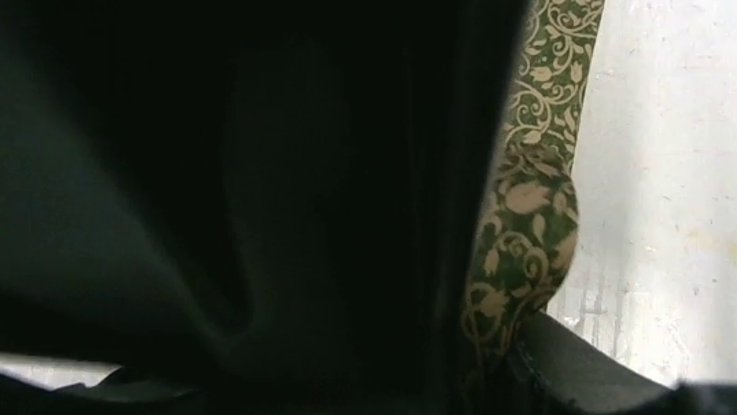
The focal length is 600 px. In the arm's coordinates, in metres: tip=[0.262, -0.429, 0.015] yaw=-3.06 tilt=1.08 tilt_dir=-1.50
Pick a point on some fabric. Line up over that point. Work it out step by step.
Fabric: at (526, 238)
Going straight down, the gripper lands at: (403, 267)
Offset right in the picture ≈ 0.021 m
Offset up in the picture ≈ 0.000 m
Picture right, in the arm's axes = (cos(yaw), sin(yaw)) = (cos(-3.06), sin(-3.06)) = (-0.997, -0.082)
Picture up, in the arm's axes = (-sin(yaw), cos(yaw)) = (0.082, -0.997)
Move = offset right * picture right + offset up * picture up = 0.021 * (-0.997, -0.082) + 0.000 * (0.082, -0.997) = (-0.021, -0.002) m
New position = tip + move = (0.262, -0.429) + (-0.021, -0.002) = (0.241, -0.431) m
Distance to move = sqrt((-0.021)^2 + (-0.002)^2) = 0.021 m
Lined up before moving (within 0.02 m)? 0.021 >= 0.02, so no
